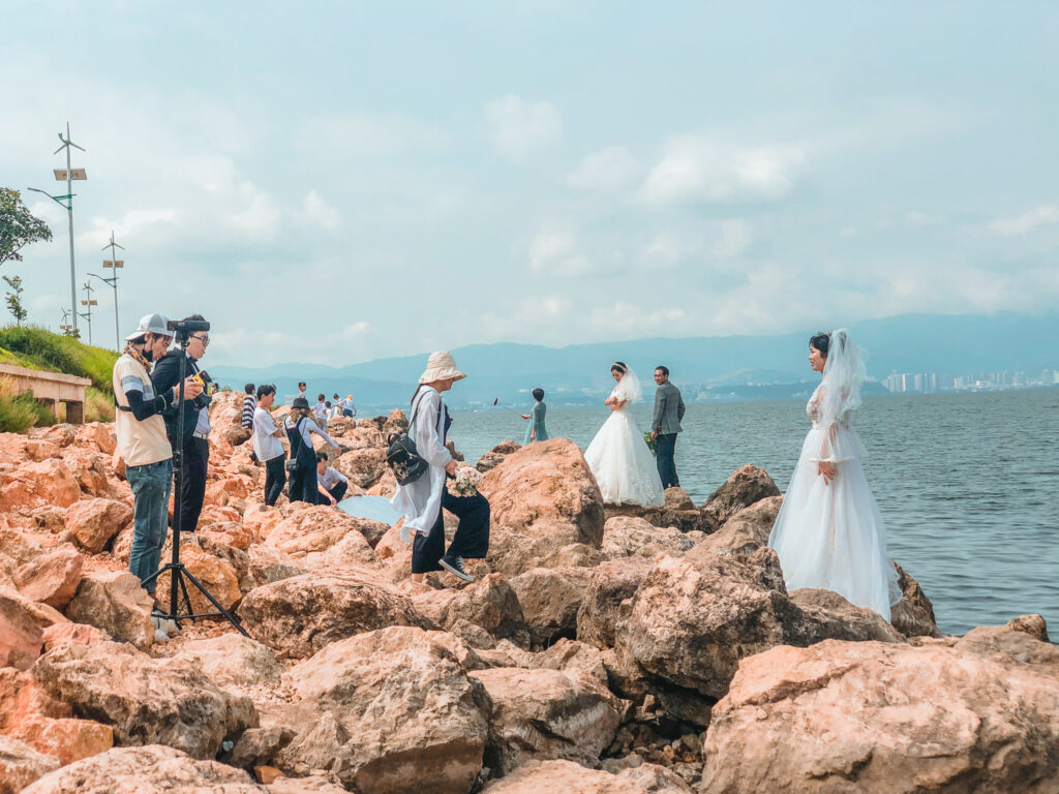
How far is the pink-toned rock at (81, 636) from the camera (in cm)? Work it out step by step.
Opposite edges: (43, 649), (111, 637)
Physical size ≈ 35.4 cm
Apparent size = √((111 − 43)² + (649 − 637)²) = 69 px
Focal length ≈ 890 px
Depth = focal length × physical size / apparent size = 890 × 35.4 / 69 = 456.6 cm
